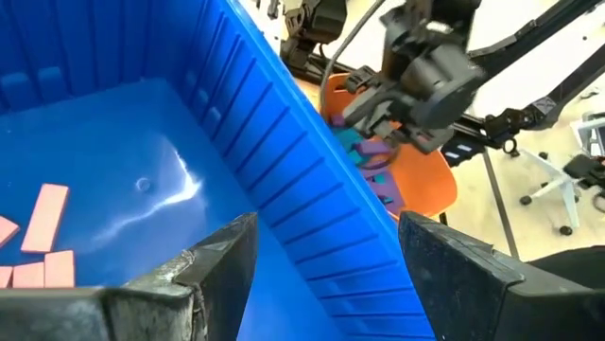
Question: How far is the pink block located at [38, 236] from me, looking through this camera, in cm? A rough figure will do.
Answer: 32 cm from the camera.

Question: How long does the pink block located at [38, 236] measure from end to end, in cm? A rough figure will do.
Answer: 8 cm, roughly.

